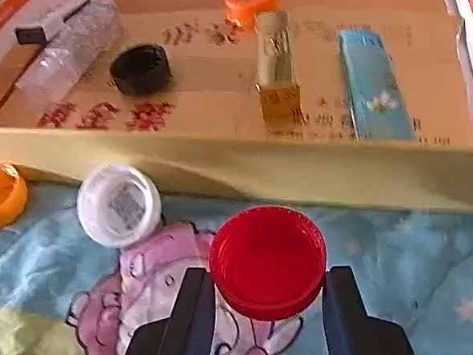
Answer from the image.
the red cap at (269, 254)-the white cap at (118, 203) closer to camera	The red cap
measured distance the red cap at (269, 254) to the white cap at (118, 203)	7.9 cm
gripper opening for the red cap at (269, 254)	3.0 cm
